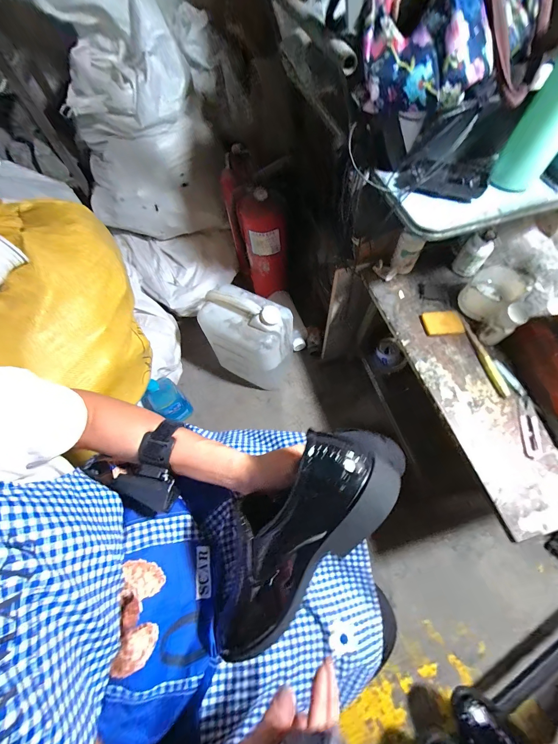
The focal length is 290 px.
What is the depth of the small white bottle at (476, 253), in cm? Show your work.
Edge pixels: (492, 229), (458, 276)
Real size ≈ 11.9 cm
Apparent size = sqrt((492 - 458)^2 + (276 - 229)^2) = 58 px
Depth = focal length * real size / apparent size = 290 * 11.9 / 58 = 59.5 cm
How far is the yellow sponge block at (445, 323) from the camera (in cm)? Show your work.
Edge pixels: (421, 324), (463, 322)
Real size ≈ 8.1 cm
Apparent size = sqrt((463 - 421)^2 + (324 - 322)^2) = 42 px
Depth = focal length * real size / apparent size = 290 * 8.1 / 42 = 55.9 cm
